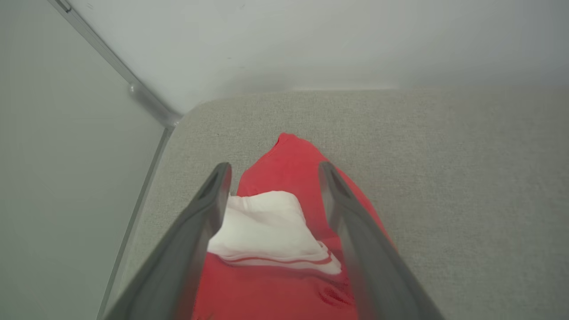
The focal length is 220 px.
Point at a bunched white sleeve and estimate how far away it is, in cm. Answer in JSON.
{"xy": [267, 230], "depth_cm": 17.5}
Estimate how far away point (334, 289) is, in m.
0.148
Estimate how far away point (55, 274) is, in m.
0.382
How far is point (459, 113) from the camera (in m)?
0.306
